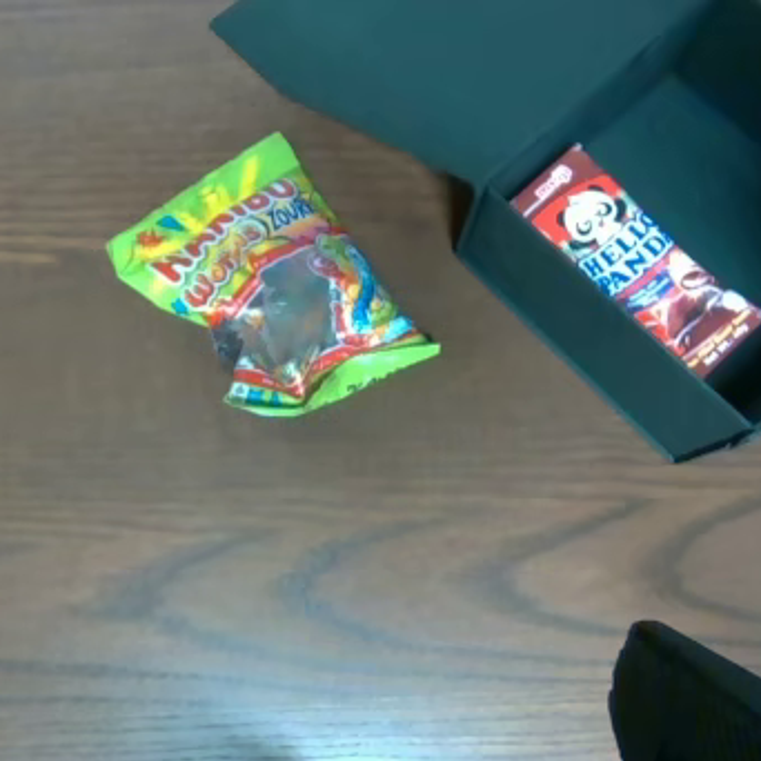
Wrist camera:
**side-to-side offset of the Meiji panda packet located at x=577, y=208 from fingertips
Measure in centimetres.**
right: 16.7

**Tool tip moves 50 centimetres along its heading. Still short of the Meiji panda packet afterwards? True or false?**
false

